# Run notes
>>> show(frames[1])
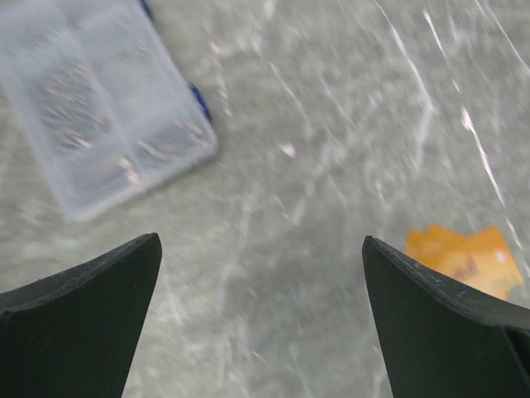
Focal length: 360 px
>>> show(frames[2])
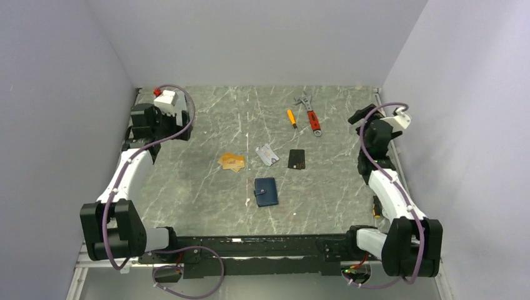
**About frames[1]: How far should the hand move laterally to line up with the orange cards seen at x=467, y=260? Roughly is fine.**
178 mm to the right

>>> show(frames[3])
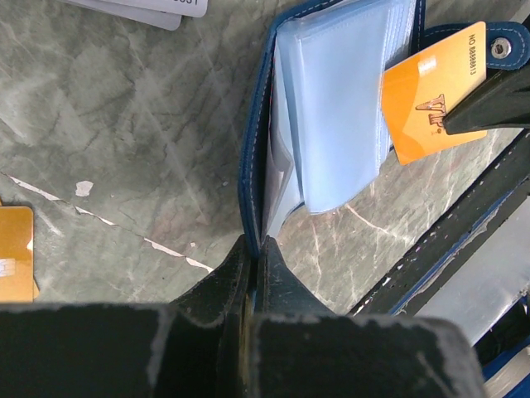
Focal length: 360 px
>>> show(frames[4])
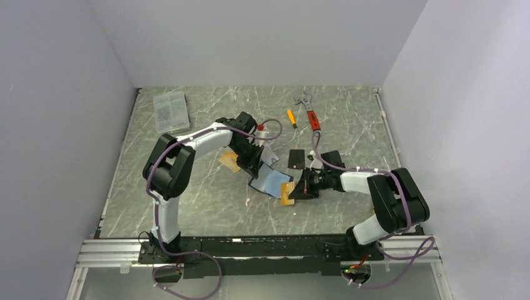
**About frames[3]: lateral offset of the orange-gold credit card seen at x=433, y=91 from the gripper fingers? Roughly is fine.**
89 mm to the right

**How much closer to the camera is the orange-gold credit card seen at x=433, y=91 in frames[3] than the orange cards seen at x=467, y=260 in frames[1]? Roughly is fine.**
131 mm

